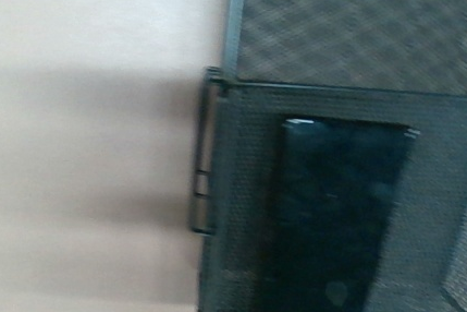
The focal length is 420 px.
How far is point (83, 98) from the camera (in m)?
0.358
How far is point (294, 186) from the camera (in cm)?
24.2
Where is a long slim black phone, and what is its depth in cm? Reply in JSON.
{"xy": [333, 240], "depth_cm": 25.2}
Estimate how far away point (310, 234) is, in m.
0.252
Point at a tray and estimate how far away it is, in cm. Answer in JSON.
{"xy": [213, 256], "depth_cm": 25.9}
